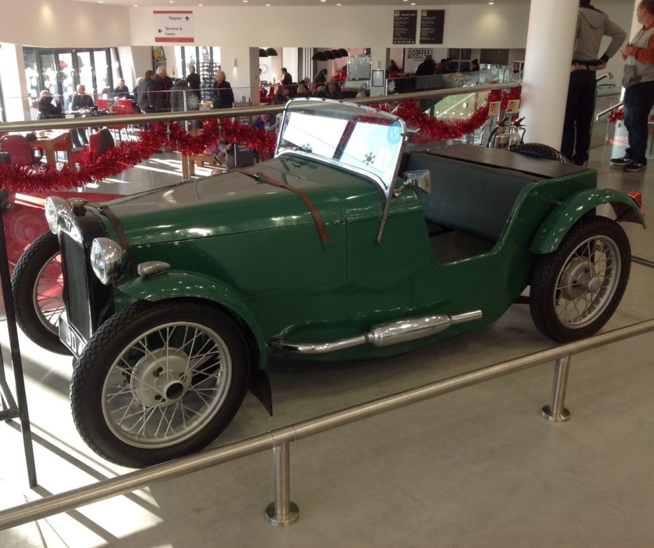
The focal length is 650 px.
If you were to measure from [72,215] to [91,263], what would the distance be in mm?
322

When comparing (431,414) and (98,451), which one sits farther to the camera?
(431,414)

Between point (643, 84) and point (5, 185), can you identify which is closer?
point (5, 185)

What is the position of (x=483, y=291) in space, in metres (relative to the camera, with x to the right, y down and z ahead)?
(0.79, 0.09, 3.26)

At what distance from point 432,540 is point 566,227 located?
1.75 m

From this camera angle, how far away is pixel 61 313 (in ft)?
10.6

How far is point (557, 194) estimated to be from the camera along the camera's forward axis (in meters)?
3.37

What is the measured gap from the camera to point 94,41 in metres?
19.2

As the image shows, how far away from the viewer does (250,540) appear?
7.15 ft

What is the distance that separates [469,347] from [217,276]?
1552mm

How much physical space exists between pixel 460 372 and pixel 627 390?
0.80m

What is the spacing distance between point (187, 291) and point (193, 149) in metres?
2.23

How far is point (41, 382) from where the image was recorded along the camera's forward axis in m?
3.11

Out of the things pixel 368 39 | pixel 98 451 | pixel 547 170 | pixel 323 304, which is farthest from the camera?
pixel 368 39

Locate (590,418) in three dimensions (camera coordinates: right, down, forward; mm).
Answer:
(1185, 649, 2918)

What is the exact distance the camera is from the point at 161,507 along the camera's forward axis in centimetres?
233

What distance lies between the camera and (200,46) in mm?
20203

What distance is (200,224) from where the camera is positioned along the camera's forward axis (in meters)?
2.59

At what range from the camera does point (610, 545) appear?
85.7 inches

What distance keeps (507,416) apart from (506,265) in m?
0.79

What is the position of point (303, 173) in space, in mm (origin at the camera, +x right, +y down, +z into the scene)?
(-115, -482, 3117)

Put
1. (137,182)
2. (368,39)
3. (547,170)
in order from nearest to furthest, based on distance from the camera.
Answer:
(547,170) < (137,182) < (368,39)
